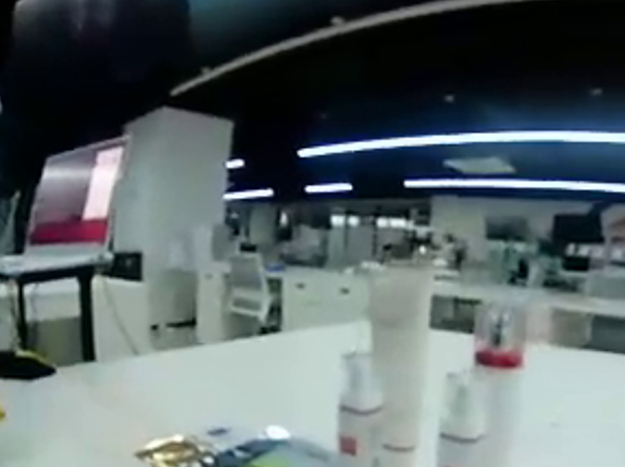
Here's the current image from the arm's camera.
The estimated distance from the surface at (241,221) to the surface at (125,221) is 5.4 ft.
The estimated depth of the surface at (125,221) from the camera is 16.9 ft.
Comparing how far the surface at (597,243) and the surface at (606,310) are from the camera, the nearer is the surface at (606,310).
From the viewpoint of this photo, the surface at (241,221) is 20.5 ft away.
